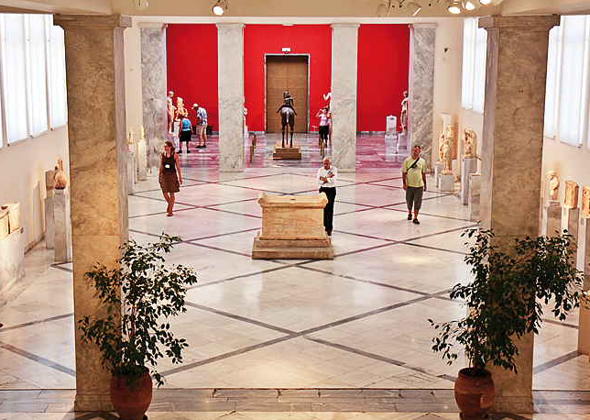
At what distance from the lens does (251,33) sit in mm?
33948

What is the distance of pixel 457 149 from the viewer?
22.7 meters

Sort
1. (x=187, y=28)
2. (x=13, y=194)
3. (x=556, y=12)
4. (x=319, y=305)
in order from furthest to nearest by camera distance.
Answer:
(x=187, y=28), (x=13, y=194), (x=319, y=305), (x=556, y=12)

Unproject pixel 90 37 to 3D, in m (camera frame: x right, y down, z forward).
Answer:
(-1.74, -1.47, 7.04)

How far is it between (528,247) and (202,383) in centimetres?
340

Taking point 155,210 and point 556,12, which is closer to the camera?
point 556,12

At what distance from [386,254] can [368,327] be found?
149 inches

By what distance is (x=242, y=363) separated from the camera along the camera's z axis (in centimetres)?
868

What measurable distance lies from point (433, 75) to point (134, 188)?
8.96 m

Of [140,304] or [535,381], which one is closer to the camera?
[140,304]

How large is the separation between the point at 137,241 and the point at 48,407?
6.95 meters

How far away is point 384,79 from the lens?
113 ft

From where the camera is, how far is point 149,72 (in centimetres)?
2312

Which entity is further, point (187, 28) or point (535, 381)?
point (187, 28)

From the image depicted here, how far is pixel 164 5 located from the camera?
24.3 ft

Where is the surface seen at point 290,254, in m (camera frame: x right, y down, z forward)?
(-0.07, 0.72, 13.30)

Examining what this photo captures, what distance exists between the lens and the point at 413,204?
16321mm

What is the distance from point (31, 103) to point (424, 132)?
39.7ft

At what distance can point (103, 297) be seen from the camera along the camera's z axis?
728 centimetres

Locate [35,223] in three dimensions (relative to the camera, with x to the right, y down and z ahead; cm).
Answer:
(-454, 23, 1446)

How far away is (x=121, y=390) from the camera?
7059 mm

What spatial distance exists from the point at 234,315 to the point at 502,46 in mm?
4979

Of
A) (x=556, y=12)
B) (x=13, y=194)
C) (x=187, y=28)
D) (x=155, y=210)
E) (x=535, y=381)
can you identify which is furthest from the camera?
(x=187, y=28)
